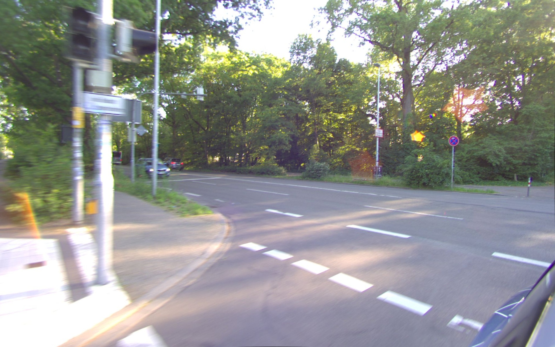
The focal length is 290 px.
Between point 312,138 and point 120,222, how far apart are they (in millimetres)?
33272

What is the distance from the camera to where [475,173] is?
877 inches

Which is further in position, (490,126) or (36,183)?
(490,126)

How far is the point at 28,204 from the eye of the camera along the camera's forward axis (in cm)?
608

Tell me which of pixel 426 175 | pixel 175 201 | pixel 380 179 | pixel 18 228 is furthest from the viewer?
pixel 380 179

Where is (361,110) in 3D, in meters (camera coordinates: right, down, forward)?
(9.66, -6.32, 31.75)

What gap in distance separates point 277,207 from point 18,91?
2151 centimetres

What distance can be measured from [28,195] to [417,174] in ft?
62.5

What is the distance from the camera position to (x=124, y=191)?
11.5 metres

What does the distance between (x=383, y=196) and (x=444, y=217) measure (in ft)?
13.2

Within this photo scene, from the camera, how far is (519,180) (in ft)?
72.8

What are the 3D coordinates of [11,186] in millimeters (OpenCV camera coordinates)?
(-5448, 316, 5958)

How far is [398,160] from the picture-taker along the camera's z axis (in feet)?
89.4

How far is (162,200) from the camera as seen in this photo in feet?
31.6

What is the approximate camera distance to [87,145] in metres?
20.2

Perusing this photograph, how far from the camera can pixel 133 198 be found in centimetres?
939

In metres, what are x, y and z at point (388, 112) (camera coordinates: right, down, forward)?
(13.40, -6.48, 33.41)

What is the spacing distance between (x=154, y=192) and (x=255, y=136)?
18.9 meters

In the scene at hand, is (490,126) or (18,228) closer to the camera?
(18,228)

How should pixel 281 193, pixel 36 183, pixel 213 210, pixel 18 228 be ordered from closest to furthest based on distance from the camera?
1. pixel 18 228
2. pixel 36 183
3. pixel 213 210
4. pixel 281 193

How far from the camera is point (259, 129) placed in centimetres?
2920

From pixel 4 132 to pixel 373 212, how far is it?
7314cm
